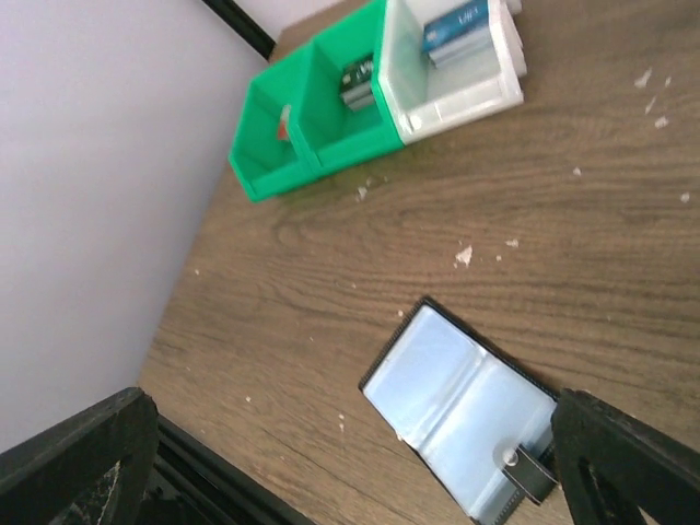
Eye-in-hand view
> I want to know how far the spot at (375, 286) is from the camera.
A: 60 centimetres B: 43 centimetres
B
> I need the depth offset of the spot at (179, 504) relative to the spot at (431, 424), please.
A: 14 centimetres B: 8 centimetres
A
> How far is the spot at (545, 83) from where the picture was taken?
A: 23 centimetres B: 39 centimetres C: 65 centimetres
B
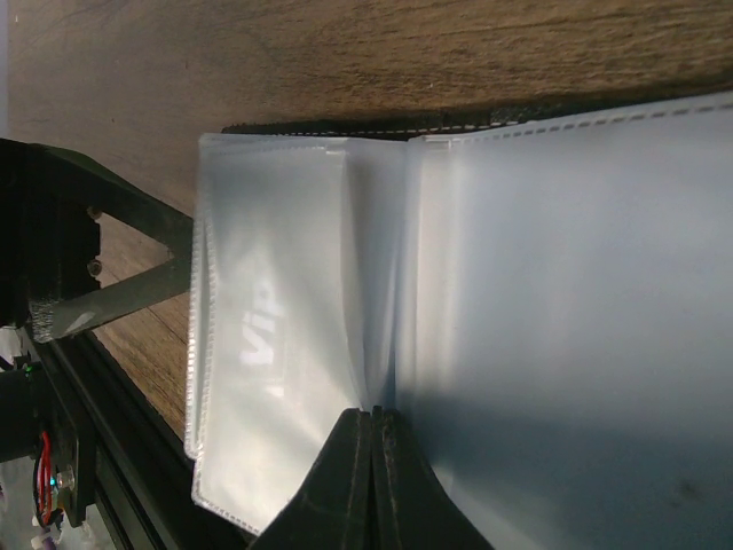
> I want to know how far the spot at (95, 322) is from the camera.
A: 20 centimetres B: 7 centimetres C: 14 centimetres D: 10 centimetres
C
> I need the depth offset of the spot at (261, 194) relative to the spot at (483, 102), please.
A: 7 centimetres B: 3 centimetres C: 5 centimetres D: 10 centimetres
B
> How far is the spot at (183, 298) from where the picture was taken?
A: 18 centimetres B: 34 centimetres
A
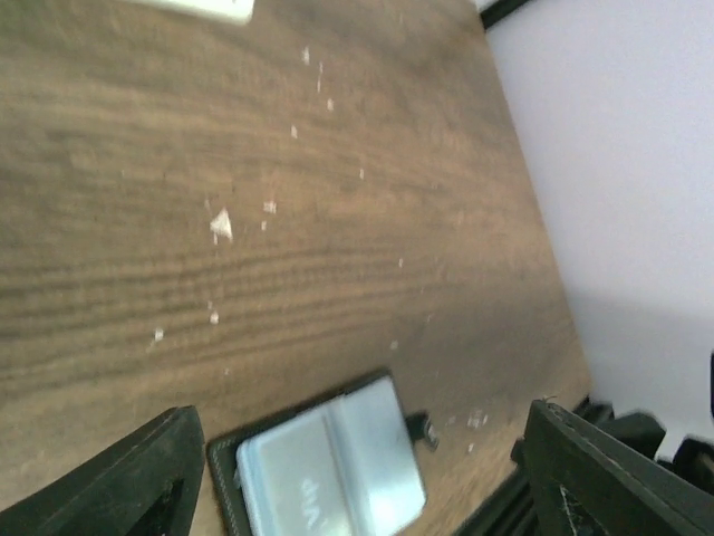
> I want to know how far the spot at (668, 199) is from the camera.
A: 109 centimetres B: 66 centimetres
B
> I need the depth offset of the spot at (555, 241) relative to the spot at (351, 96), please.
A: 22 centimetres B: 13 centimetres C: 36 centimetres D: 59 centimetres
C
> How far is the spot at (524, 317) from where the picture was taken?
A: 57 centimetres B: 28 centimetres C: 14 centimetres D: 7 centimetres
A
